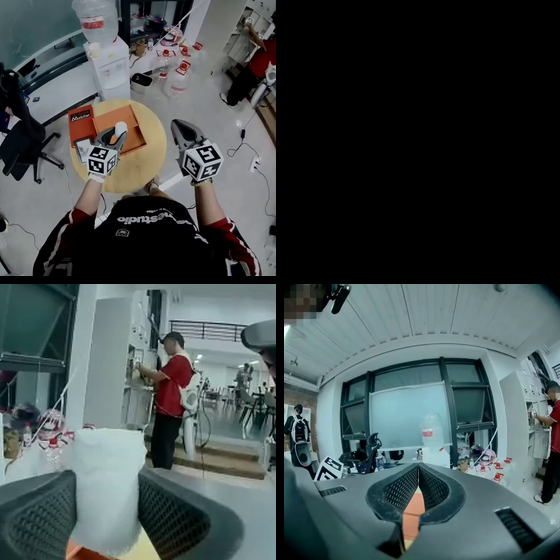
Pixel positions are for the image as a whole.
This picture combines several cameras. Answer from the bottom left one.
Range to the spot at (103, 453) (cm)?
9 cm
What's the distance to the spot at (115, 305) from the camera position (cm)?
152 cm
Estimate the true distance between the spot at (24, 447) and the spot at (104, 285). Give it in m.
1.91 m
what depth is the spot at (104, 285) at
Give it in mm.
1645 mm
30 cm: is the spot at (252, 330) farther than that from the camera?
nope
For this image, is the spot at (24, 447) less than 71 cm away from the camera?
nope
